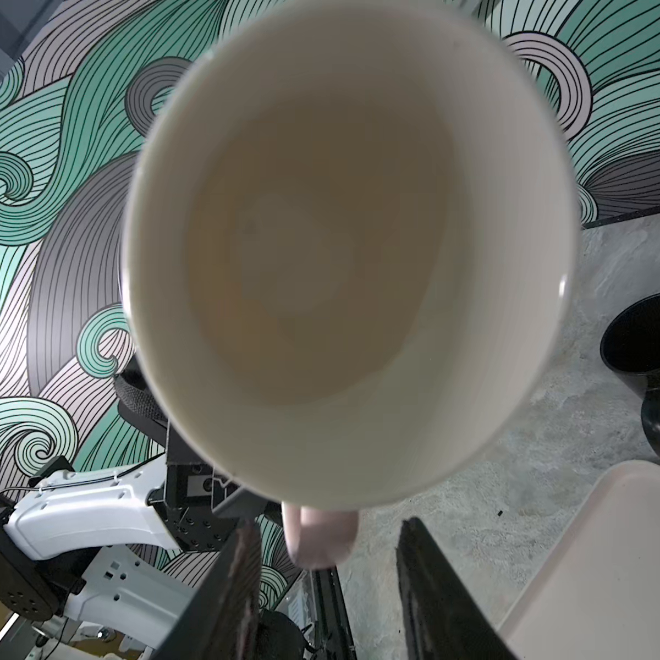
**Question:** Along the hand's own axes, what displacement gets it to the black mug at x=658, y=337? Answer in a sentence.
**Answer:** The TCP reaches the black mug at x=658, y=337 after a tool-frame translation of 30.8 centimeters right, 7.6 centimeters down and 23.5 centimeters forward.

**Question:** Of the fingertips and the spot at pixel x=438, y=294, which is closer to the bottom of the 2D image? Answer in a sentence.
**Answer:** The fingertips are closer to the bottom edge than the spot at pixel x=438, y=294.

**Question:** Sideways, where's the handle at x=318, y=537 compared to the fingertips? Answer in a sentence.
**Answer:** The lateral shift required before the jaws line up with the handle at x=318, y=537 is 0.1 centimeters left.

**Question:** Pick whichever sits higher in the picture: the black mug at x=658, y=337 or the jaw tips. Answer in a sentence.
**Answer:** The black mug at x=658, y=337 is higher in the picture.

